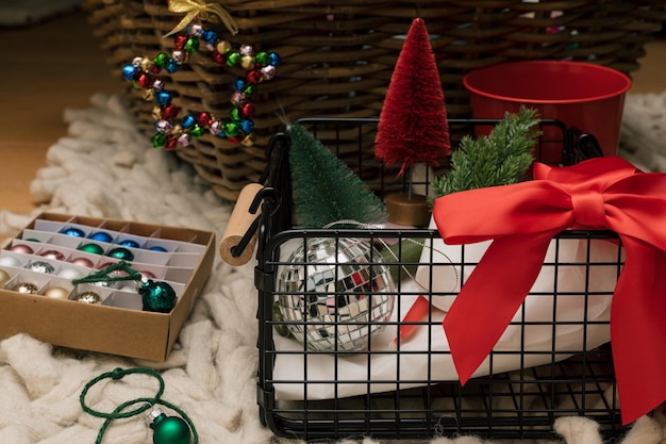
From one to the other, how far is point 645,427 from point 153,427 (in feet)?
1.16

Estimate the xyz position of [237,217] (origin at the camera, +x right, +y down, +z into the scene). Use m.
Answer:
(-0.07, 0.00, 0.68)

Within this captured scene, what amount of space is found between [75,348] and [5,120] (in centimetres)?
68

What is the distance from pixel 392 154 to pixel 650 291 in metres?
0.28

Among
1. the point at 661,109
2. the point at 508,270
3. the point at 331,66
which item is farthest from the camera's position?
the point at 661,109

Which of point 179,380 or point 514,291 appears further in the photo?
point 179,380

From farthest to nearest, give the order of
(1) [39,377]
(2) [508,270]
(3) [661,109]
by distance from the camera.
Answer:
(3) [661,109] > (1) [39,377] > (2) [508,270]

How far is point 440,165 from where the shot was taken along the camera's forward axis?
1.01 meters

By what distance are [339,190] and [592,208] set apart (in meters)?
0.24

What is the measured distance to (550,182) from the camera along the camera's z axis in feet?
2.00

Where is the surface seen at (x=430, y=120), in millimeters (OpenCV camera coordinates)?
(86, -89, 786)

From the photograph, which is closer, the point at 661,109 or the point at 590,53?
the point at 590,53

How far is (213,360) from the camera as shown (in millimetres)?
771

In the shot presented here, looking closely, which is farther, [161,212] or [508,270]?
[161,212]

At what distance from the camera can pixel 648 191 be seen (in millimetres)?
625

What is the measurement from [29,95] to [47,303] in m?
0.80

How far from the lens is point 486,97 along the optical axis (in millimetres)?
875

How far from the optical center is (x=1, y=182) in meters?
1.13

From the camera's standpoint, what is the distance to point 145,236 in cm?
91

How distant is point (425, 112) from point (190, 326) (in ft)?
0.92

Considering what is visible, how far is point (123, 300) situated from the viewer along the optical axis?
0.79 metres

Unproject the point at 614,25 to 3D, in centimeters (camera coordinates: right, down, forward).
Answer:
(32, -22, 100)

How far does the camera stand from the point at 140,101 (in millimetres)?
1183
